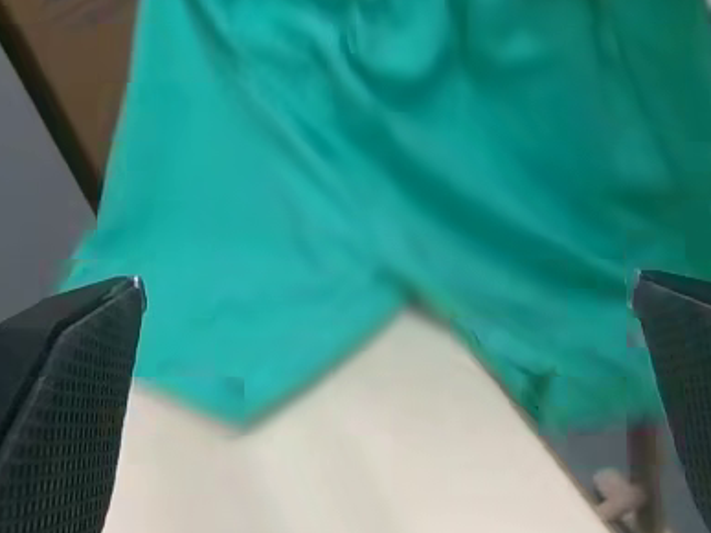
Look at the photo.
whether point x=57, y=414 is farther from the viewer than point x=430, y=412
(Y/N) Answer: N
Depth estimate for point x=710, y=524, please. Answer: 90 millimeters
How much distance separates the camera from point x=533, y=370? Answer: 381 millimeters
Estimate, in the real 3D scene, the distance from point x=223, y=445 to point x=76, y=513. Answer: 307 millimeters
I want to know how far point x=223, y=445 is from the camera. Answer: 376 millimeters
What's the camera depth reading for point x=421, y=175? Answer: 429 millimeters
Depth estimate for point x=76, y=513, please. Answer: 78 millimeters
